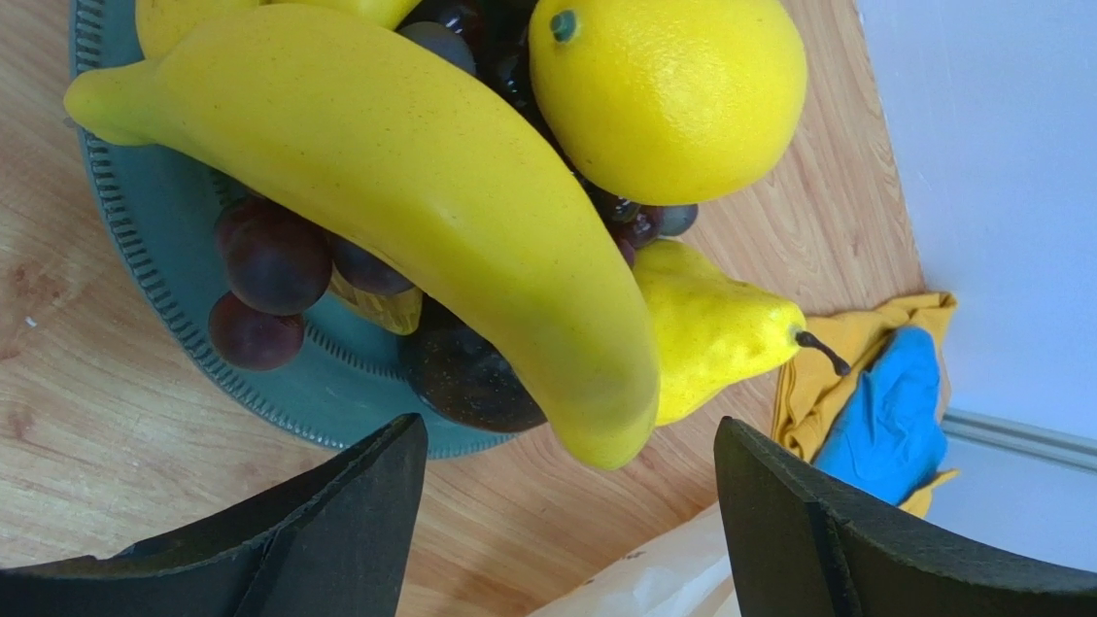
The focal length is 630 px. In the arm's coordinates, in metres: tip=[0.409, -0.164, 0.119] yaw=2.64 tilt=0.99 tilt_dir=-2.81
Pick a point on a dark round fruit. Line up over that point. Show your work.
Dark round fruit: at (461, 376)
Where the gripper would land: (427, 388)
Gap right in the picture ≈ 0.007 m
Gap up in the picture ≈ 0.005 m
Picture right, in the arm's axes = (cos(yaw), sin(yaw)) = (cos(2.64), sin(2.64)) = (-0.877, 0.481)
Picture up, in the arm's axes = (-sin(yaw), cos(yaw)) = (-0.481, -0.877)
Move = gap right × picture right + gap up × picture up = 0.007 × (-0.877, 0.481) + 0.005 × (-0.481, -0.877) = (-0.009, -0.001) m
New position = tip + move = (0.409, -0.164) + (-0.009, -0.001) = (0.400, -0.165) m
Distance to move = √((-0.009)² + (-0.001)²) = 0.009 m
Lined up before moving (within 0.02 m)? 0.009 < 0.02, so yes
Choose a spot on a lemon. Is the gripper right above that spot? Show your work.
Lemon: at (668, 90)
Where the gripper would land: (427, 388)
Gap right in the picture ≈ 0.023 m
Gap up in the picture ≈ 0.079 m
Picture right, in the arm's axes = (cos(yaw), sin(yaw)) = (cos(2.64), sin(2.64)) = (-0.877, 0.481)
Picture up, in the arm's axes = (-sin(yaw), cos(yaw)) = (-0.481, -0.877)
Move = gap right × picture right + gap up × picture up = 0.023 × (-0.877, 0.481) + 0.079 × (-0.481, -0.877) = (-0.058, -0.058) m
New position = tip + move = (0.409, -0.164) + (-0.058, -0.058) = (0.351, -0.222) m
Distance to move = √((-0.058)² + (-0.058)²) = 0.082 m
Lined up (within 0.02 m)? 0.082 ≥ 0.02, so no
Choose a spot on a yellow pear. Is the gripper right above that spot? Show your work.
Yellow pear: at (708, 327)
Where the gripper would land: (427, 388)
Gap right in the picture ≈ 0.084 m
Gap up in the picture ≈ 0.014 m
Picture right, in the arm's axes = (cos(yaw), sin(yaw)) = (cos(2.64), sin(2.64)) = (-0.877, 0.481)
Picture up, in the arm's axes = (-sin(yaw), cos(yaw)) = (-0.481, -0.877)
Move = gap right × picture right + gap up × picture up = 0.084 × (-0.877, 0.481) + 0.014 × (-0.481, -0.877) = (-0.080, 0.028) m
New position = tip + move = (0.409, -0.164) + (-0.080, 0.028) = (0.329, -0.136) m
Distance to move = √((-0.080)² + 0.028²) = 0.085 m
Lined up (within 0.02 m)? 0.085 ≥ 0.02, so no
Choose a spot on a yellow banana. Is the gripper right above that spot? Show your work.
Yellow banana: at (424, 189)
Where the gripper would land: (427, 388)
Gap right in the picture ≈ -0.041 m
Gap up in the picture ≈ 0.055 m
Picture right, in the arm's axes = (cos(yaw), sin(yaw)) = (cos(2.64), sin(2.64)) = (-0.877, 0.481)
Picture up, in the arm's axes = (-sin(yaw), cos(yaw)) = (-0.481, -0.877)
Move = gap right × picture right + gap up × picture up = -0.041 × (-0.877, 0.481) + 0.055 × (-0.481, -0.877) = (0.010, -0.068) m
New position = tip + move = (0.409, -0.164) + (0.010, -0.068) = (0.419, -0.232) m
Distance to move = √(0.010² + (-0.068)²) = 0.069 m
Lined up (within 0.02 m)? 0.069 ≥ 0.02, so no
